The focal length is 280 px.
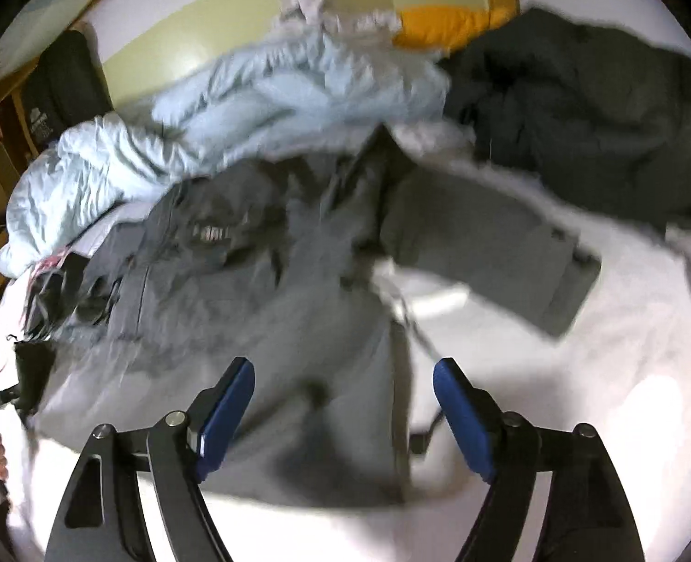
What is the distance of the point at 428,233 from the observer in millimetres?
264

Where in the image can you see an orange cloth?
(442, 25)

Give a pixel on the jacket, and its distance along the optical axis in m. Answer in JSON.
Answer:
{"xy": [262, 297], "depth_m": 0.253}

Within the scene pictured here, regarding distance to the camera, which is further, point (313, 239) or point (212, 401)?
point (313, 239)

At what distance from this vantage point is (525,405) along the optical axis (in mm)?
139

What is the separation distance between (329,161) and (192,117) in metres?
0.441

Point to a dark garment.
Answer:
(575,127)

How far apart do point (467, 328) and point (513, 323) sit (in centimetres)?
3.7

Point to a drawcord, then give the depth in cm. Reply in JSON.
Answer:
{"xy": [410, 325], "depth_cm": 21.0}

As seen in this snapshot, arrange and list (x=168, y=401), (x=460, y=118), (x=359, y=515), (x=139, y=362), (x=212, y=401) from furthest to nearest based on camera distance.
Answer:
(x=460, y=118) → (x=139, y=362) → (x=168, y=401) → (x=359, y=515) → (x=212, y=401)

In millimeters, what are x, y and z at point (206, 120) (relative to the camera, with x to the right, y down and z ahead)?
(-312, -362, 510)

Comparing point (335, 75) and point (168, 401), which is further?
point (335, 75)

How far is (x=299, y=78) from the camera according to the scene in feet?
1.552

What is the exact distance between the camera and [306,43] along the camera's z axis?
0.419 meters

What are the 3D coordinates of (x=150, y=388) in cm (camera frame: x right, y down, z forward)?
(-16.4, 9.0, 18.5)

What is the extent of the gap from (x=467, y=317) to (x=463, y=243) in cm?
7.6

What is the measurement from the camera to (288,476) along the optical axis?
0.136 metres

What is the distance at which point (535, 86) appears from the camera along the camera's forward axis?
7.18 inches

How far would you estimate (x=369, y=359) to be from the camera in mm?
179

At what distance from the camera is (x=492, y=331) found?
0.185m

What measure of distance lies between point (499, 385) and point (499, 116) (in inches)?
12.29
